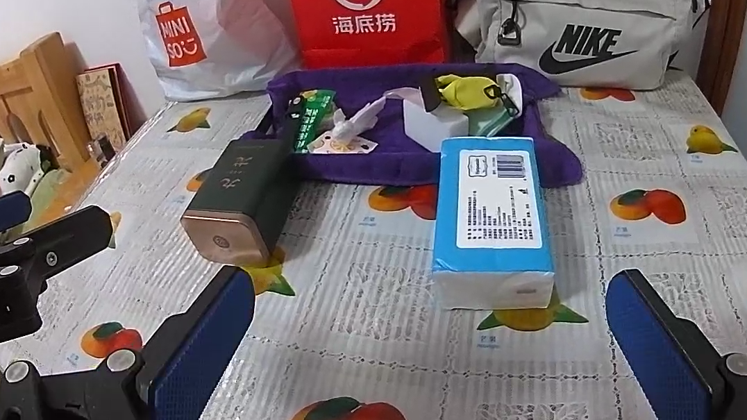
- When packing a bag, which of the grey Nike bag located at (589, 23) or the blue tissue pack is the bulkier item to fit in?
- The grey Nike bag
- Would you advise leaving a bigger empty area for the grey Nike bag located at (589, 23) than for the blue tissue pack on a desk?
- Yes
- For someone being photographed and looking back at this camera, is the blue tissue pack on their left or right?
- Left
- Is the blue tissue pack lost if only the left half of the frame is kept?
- Yes
